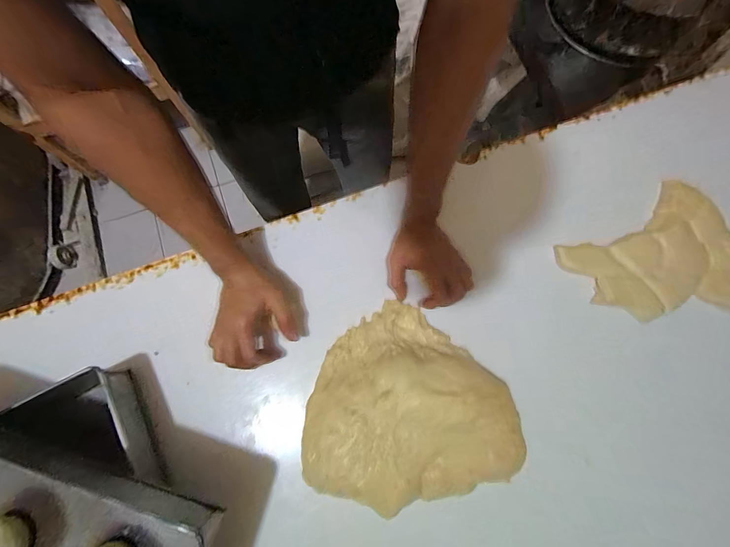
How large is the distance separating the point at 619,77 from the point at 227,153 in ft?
2.628

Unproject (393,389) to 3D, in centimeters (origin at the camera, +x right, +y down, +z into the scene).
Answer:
(3.6, 14.7, 39.3)

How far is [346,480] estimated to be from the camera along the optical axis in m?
0.374

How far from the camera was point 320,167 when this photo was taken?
0.769 m

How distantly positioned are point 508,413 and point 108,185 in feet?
3.152

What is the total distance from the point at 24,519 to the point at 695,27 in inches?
46.75

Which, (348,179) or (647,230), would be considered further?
(348,179)

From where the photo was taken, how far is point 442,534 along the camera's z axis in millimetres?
884

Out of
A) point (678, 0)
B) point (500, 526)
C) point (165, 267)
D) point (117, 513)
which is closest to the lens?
point (117, 513)

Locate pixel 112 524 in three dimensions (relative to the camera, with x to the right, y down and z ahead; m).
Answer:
(-0.272, 0.269, 0.333)

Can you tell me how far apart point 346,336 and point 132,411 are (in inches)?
11.60

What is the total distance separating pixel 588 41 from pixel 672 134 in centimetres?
55.1

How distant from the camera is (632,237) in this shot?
48.1 centimetres

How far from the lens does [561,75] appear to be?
2.271 ft

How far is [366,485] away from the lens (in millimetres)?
369

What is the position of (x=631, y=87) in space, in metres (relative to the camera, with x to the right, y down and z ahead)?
(0.548, -0.382, 0.637)

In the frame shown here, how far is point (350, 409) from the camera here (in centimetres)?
39.4

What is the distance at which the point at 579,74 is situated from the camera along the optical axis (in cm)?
65.8

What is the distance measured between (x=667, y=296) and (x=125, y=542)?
74.2 cm

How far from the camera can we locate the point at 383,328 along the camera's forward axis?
1.459ft

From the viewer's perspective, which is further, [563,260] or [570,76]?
[570,76]

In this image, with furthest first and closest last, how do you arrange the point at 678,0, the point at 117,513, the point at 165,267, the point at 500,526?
the point at 500,526 > the point at 678,0 > the point at 165,267 > the point at 117,513

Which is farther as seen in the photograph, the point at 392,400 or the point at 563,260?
the point at 563,260
